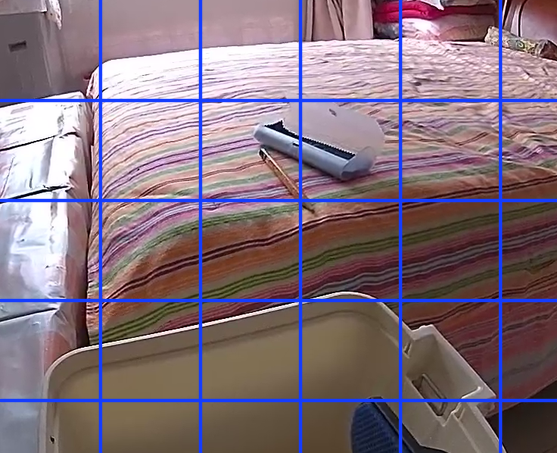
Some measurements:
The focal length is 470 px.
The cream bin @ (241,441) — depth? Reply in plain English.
Approximately 12.2 inches.
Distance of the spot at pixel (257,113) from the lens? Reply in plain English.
Roughly 27.2 inches.
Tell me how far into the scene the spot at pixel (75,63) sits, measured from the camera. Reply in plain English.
I'd say 96.5 inches.
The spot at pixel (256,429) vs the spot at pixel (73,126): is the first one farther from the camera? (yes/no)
no
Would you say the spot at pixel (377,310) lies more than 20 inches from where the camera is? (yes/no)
no
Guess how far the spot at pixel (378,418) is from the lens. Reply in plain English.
Its depth is about 4.0 inches.
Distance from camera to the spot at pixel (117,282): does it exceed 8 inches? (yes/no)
yes
